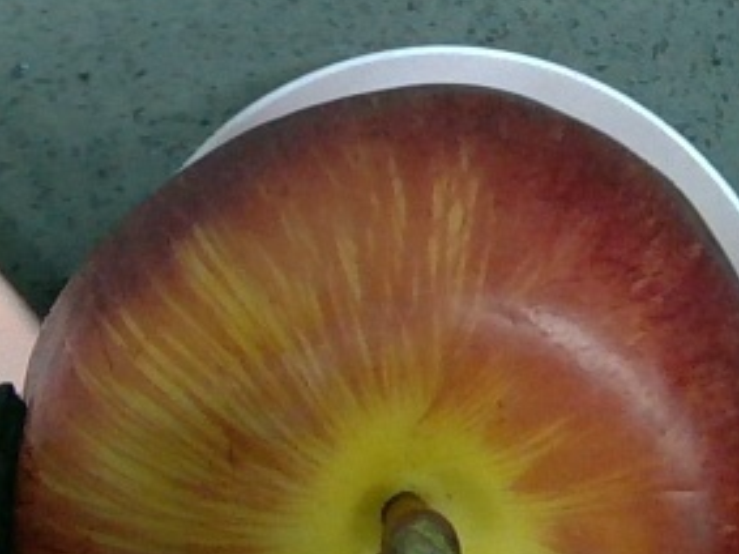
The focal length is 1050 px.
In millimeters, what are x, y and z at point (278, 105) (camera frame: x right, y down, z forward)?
(-15, -29, 173)

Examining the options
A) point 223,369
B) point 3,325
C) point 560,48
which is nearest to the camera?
point 223,369

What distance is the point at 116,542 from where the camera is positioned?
0.267 feet

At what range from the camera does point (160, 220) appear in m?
0.090

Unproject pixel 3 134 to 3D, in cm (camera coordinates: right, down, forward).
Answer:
(-7.5, -2.9, 20.8)

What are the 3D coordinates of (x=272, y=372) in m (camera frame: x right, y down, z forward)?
(-0.008, 0.007, 0.082)

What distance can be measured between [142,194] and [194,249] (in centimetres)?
13.2

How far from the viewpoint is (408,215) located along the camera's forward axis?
84 mm

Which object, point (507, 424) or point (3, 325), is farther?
point (3, 325)

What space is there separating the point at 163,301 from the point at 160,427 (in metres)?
0.010

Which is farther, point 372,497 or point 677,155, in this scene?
point 677,155

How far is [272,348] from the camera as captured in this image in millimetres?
82

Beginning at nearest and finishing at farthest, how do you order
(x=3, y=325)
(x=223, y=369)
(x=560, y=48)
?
(x=223, y=369) < (x=3, y=325) < (x=560, y=48)

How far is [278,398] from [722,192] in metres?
0.132

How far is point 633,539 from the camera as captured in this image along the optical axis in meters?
0.083

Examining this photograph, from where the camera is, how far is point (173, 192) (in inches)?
3.64

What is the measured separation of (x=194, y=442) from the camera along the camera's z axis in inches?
3.21

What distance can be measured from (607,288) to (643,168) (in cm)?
1.6

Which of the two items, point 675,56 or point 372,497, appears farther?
point 675,56

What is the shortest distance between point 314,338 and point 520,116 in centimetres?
2.8

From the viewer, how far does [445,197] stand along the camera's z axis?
0.278ft

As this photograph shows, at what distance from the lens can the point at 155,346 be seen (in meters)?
0.083

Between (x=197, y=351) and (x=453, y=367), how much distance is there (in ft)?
0.066
